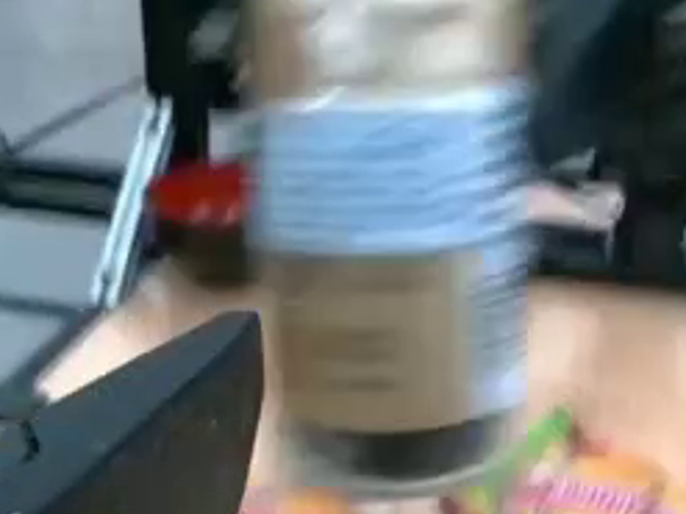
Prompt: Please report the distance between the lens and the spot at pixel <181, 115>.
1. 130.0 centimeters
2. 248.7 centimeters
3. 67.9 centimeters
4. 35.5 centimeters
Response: 3. 67.9 centimeters

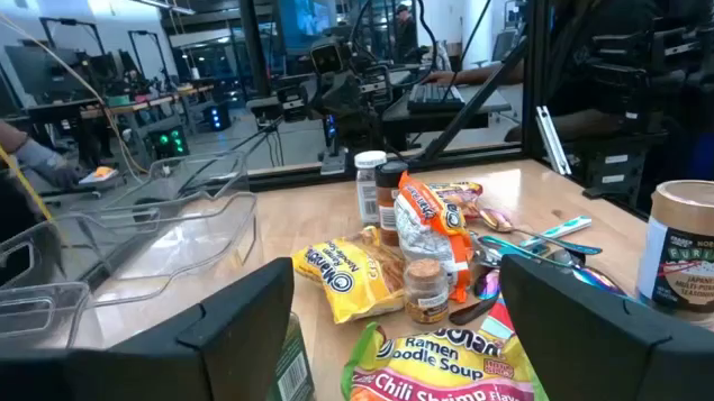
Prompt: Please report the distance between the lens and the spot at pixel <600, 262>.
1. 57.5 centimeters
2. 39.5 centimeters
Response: 2. 39.5 centimeters

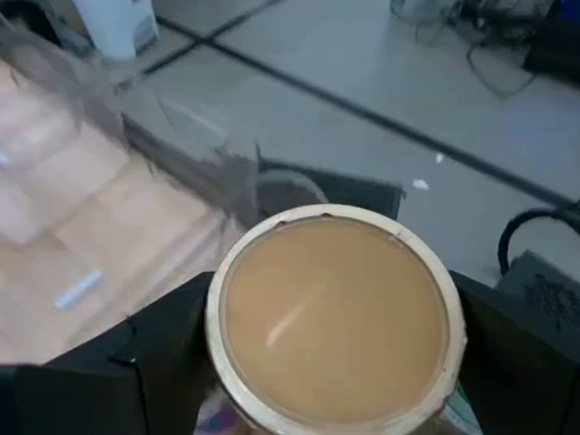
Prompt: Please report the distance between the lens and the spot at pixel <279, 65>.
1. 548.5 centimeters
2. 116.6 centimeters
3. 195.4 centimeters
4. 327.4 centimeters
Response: 3. 195.4 centimeters

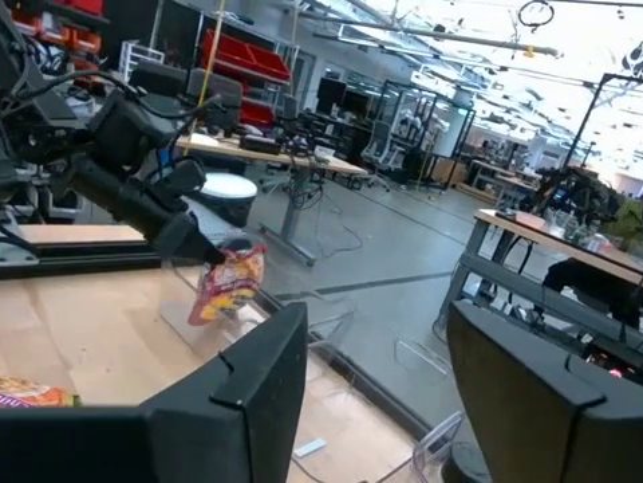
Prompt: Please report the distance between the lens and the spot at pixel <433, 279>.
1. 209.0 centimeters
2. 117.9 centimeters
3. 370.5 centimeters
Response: 3. 370.5 centimeters

